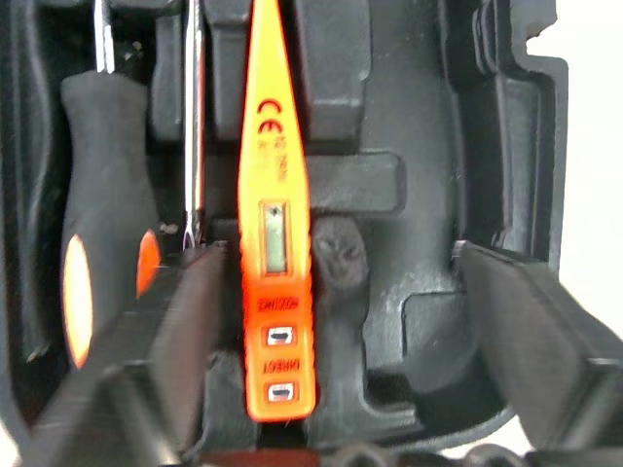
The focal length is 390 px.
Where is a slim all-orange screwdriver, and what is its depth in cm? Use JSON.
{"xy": [274, 192], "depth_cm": 9.4}
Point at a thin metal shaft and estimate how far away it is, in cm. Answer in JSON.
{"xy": [196, 31], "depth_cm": 9.6}
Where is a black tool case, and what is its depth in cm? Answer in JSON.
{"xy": [433, 124], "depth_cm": 12.1}
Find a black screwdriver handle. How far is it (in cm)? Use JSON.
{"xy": [111, 213], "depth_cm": 9.2}
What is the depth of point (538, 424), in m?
0.072
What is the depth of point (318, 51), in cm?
9.9
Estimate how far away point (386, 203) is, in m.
0.121
